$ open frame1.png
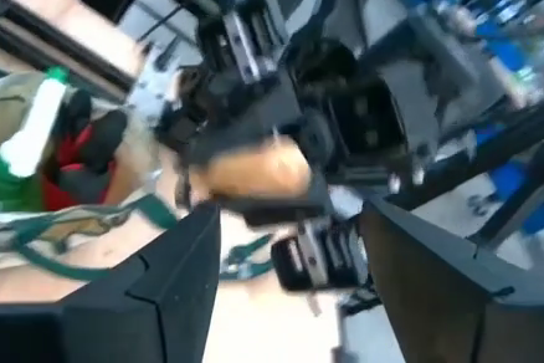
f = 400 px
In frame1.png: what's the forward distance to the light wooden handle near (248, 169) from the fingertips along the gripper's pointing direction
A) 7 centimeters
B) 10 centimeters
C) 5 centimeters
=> A
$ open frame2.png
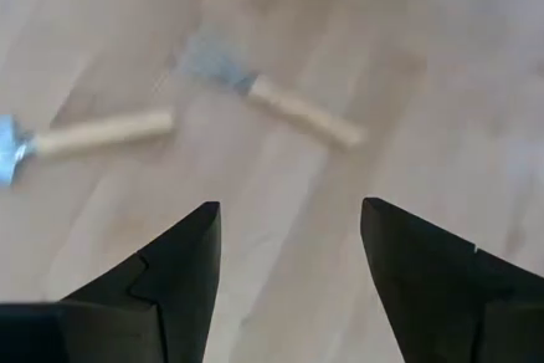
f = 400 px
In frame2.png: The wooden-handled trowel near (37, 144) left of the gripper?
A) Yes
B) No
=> A
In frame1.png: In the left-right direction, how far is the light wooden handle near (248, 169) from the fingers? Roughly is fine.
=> Left: 1 centimeter
